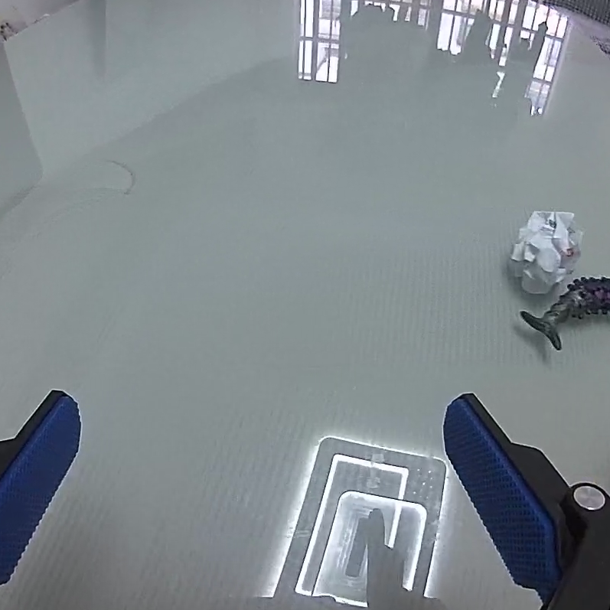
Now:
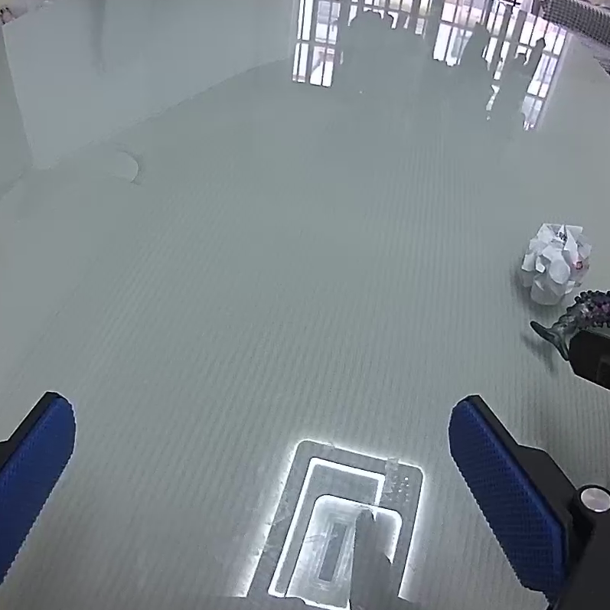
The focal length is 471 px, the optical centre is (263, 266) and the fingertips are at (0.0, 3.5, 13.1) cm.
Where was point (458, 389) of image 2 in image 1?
[454, 386]
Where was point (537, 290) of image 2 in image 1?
[528, 280]
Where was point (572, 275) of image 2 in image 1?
[562, 262]
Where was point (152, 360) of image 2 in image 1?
[160, 364]
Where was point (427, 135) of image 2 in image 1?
[427, 128]
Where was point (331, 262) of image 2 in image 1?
[326, 263]
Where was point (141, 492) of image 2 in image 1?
[161, 492]
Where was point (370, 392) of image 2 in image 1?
[377, 388]
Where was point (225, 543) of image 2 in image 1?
[247, 542]
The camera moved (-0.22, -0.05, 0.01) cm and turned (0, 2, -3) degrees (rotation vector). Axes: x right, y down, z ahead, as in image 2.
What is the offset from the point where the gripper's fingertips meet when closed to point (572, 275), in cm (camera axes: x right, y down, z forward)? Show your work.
Same point in image 1: (562, 262)
Lens distortion: too large to triangulate
Depth by eye ≈ 19.5 cm
Right of the camera ≈ 15.1 cm
Down from the camera ≈ 0.4 cm
From the fingertips = (right, down, depth) - fingertips = (15.1, 0.4, 19.5) - (0.0, 3.5, 13.1) = (15.1, -3.1, 6.4) cm
Between the fingers? no
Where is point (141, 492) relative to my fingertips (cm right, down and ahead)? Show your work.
Same point in image 1: (161, 492)
Lens distortion: too large to triangulate
Depth by eye ≈ 14.5 cm
Right of the camera ≈ -4.2 cm
Down from the camera ≈ 7.8 cm
From the fingertips = (right, down, depth) - fingertips = (-4.2, 7.8, 14.5) - (0.0, 3.5, 13.1) = (-4.2, 4.3, 1.4) cm
Between the fingers? no
